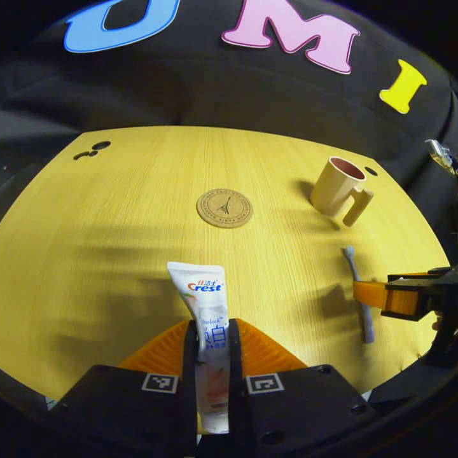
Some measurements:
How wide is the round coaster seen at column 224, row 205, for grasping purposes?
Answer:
roughly 9.2 centimeters
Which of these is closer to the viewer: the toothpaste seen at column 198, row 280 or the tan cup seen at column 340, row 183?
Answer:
the toothpaste
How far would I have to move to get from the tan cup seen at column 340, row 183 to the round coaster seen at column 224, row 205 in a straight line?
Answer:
roughly 20.4 centimeters
